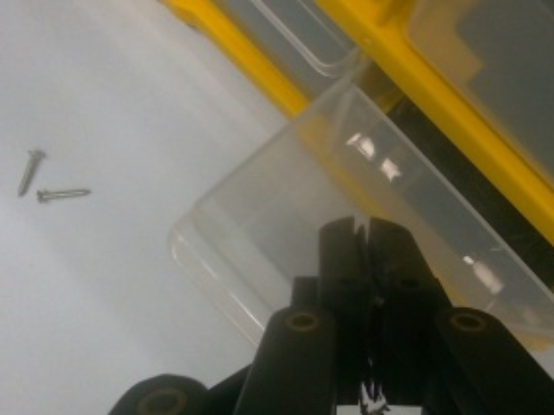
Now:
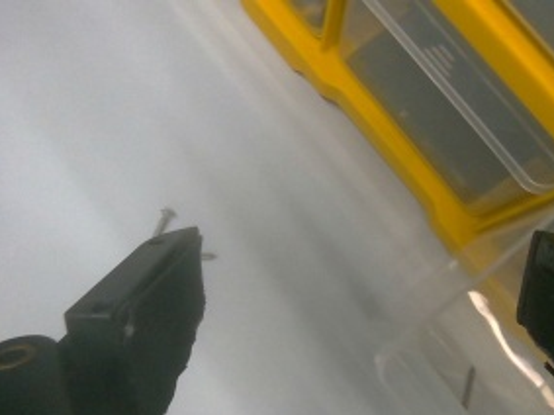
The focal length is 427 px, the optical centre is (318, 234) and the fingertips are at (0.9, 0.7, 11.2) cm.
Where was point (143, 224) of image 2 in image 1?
[13, 167]
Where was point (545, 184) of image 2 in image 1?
[331, 64]
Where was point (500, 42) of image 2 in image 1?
out of view
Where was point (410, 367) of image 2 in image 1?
[190, 243]
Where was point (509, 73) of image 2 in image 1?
out of view
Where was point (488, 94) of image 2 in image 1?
out of view
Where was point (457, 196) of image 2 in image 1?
[303, 95]
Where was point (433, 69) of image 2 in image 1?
out of view
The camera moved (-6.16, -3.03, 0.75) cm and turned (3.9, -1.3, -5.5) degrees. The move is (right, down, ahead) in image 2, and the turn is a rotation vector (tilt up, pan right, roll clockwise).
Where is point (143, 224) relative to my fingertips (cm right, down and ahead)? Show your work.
In image 1: (13, 167)
Lens distortion: small
Without the rotation = (13, 167) rotated by (-3.9, 1.3, 5.5) degrees = (37, 170)
Disparity in x = 37 - 143 = -106 px
Pixels from centre = 37 - 318 = -281 px
Depth = (focal length · move right - pixels from centre · move ahead) / disparity = (427 · (-6.16) - (-281) · 0.75) / (-106) = (-2630.32 - (-210.75)) / (-106) = -2419.57 / (-106) = 22.8 cm
Right of the camera = (x - centre x) · depth / focal length = (143 - 318) · 22.8 / 427 = -9.3 cm
Down from the camera = (y - centre y) · depth / focal length = (224 - 234) · 22.8 / 427 = -0.5 cm
Offset = (right, down, depth) - fingertips = (-9.3, -0.5, 22.8) - (0.9, 0.7, 11.2) = (-10.2, -1.2, 11.6) cm
Between the fingers? no
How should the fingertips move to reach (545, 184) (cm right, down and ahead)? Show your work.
In image 1: (331, 64)
Lens distortion: small
Without the rotation = (331, 64) rotated by (-3.9, 1.3, 5.5) degrees = (355, 99)
Disparity in x = 355 - 545 = -190 px
Pixels from centre = 355 - 318 = 37 px
Depth = (focal length · move right - pixels from centre · move ahead) / disparity = (427 · (-6.16) - 37 · 0.75) / (-190) = (-2630.32 - 27.75) / (-190) = -2658.07 / (-190) = 14.0 cm
Right of the camera = (x - centre x) · depth / focal length = (545 - 318) · 14.0 / 427 = 7.4 cm
Down from the camera = (y - centre y) · depth / focal length = (184 - 234) · 14.0 / 427 = -1.6 cm
Offset = (right, down, depth) - fingertips = (7.4, -1.6, 14.0) - (0.9, 0.7, 11.2) = (6.5, -2.3, 2.8) cm
Between the fingers? no
